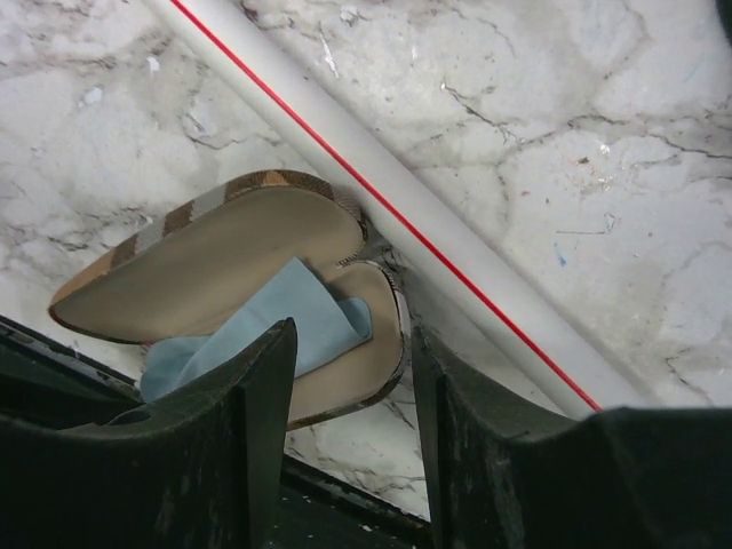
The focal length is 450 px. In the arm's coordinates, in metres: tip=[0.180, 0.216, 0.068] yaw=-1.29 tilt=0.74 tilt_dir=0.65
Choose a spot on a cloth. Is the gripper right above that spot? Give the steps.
Cloth: at (332, 326)
Where the gripper would land: (374, 316)
Offset right in the image ≈ -0.015 m
Offset up in the image ≈ -0.003 m
Image right, in the arm's axes = (cos(yaw), sin(yaw)) = (cos(-1.29), sin(-1.29)) = (0.277, -0.961)
Image up, in the arm's axes = (-sin(yaw), cos(yaw)) = (0.961, 0.277)
Move = offset right × image right + offset up × image up = -0.015 × (0.277, -0.961) + (-0.003) × (0.961, 0.277) = (-0.007, 0.014) m
New position = tip + move = (0.180, 0.216) + (-0.007, 0.014) = (0.173, 0.230) m
Distance to move = √((-0.007)² + 0.014²) = 0.016 m
Lined up (within 0.02 m)? 0.016 < 0.02, so yes
